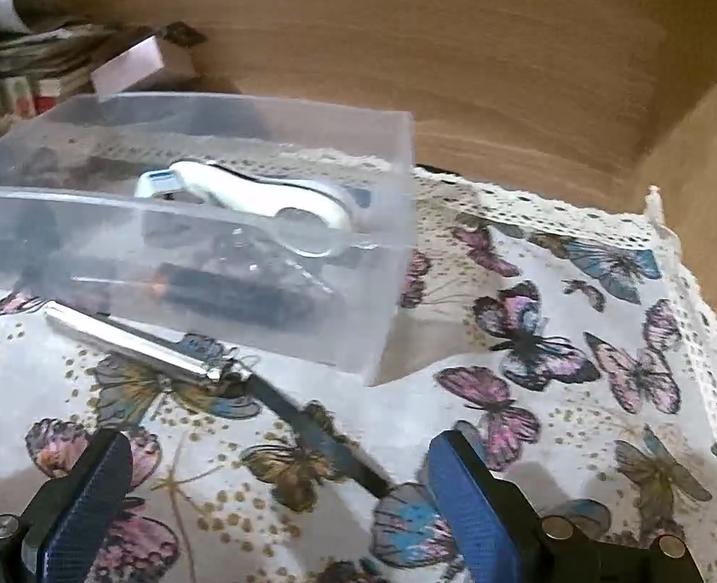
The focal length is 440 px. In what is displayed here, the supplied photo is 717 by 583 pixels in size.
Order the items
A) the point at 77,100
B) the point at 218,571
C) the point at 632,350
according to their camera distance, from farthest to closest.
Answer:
the point at 77,100
the point at 632,350
the point at 218,571

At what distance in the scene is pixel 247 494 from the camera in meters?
0.146

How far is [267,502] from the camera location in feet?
0.478

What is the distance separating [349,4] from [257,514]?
0.377 m

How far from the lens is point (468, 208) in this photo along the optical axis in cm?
33.7

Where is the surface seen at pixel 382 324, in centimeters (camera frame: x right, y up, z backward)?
(1.0, -1.3, -17.7)

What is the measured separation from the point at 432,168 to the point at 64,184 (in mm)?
308

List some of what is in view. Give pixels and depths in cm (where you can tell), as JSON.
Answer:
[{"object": "clear plastic box", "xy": [384, 307]}, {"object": "silver metal cylinder", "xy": [139, 343], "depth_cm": 18.4}, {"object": "dark strap", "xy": [326, 437], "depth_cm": 17.2}]

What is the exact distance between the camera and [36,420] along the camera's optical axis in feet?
0.486

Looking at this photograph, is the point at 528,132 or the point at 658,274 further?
the point at 528,132

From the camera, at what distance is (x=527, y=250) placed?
30.3cm

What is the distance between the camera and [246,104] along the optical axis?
277 mm

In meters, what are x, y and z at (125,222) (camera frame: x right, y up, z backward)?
(-0.094, 0.030, -0.162)

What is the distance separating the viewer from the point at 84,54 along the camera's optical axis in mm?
290

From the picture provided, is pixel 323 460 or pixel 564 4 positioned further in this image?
pixel 564 4

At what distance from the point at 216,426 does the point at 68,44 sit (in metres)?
0.331

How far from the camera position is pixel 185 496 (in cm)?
14.1
